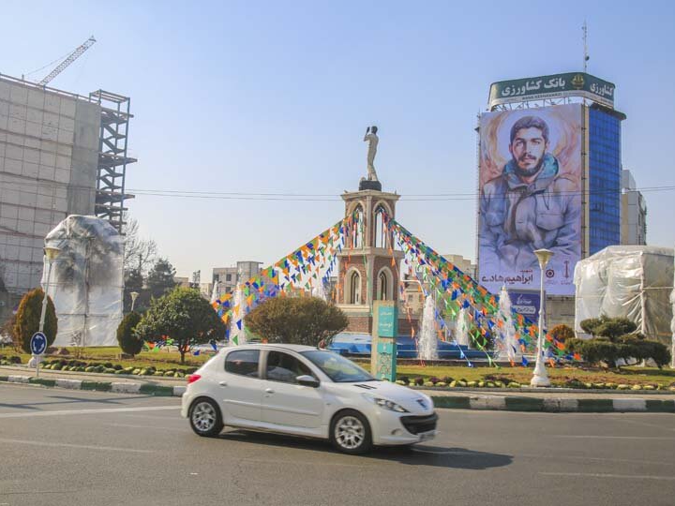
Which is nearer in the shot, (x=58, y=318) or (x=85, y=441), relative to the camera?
(x=85, y=441)

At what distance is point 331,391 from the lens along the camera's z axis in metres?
9.05

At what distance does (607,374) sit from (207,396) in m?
16.6

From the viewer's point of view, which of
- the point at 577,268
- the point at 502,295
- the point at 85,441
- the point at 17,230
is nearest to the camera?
the point at 85,441

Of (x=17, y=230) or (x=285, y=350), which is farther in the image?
(x=17, y=230)

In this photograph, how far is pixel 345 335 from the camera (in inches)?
1240

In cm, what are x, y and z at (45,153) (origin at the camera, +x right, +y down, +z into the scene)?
(-3115, -1065, 7604)

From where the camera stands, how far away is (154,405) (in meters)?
14.0

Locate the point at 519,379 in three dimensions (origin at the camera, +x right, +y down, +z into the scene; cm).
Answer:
(518, 359, 2017)

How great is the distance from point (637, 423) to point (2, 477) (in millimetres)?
10811

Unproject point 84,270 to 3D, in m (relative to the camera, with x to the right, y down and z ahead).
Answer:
(-12.49, 0.86, 35.22)

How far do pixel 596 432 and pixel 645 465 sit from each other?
309cm

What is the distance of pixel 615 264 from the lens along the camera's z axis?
36.9 meters

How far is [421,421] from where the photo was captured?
887cm

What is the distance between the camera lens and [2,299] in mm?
60459

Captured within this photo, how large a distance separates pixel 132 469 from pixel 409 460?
321 cm

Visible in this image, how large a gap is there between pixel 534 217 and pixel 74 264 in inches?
2158

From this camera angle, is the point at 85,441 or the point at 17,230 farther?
the point at 17,230

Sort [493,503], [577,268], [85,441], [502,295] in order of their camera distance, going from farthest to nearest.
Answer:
1. [577,268]
2. [502,295]
3. [85,441]
4. [493,503]

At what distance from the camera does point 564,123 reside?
253 ft

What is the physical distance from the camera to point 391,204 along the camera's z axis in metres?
35.7

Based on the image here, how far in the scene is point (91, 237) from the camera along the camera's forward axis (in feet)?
116

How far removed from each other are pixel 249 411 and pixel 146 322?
14.1 m
